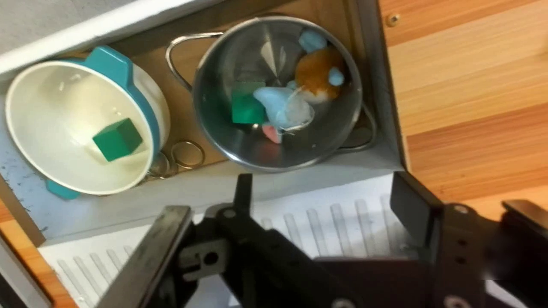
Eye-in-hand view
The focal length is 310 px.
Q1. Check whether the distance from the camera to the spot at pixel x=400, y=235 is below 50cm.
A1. yes

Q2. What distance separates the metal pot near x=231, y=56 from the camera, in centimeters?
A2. 26.4cm

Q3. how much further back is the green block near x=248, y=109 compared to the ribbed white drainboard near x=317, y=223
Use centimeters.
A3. 3.8cm

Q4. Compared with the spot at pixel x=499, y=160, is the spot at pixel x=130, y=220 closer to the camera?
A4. no

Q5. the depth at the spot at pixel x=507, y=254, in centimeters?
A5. 10.6cm

